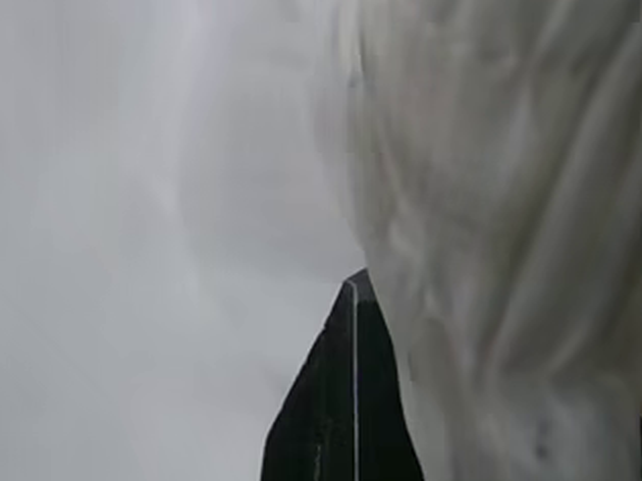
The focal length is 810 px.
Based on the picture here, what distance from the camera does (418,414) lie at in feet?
0.222

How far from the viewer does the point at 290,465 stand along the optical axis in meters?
0.068

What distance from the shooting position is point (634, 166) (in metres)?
0.074

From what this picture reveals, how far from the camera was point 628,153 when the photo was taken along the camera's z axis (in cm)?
7.4

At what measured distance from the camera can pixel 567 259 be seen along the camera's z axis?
7.2cm

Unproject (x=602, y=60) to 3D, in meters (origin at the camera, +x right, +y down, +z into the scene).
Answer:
(0.026, -0.017, 0.073)

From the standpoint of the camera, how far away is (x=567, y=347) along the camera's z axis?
0.072 m

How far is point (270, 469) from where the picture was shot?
69 mm

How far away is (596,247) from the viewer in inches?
2.87

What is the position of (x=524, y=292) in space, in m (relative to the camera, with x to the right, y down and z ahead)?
(0.019, 0.005, 0.072)

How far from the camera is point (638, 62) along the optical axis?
0.072 m

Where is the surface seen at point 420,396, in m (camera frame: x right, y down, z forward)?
(0.009, 0.013, 0.069)
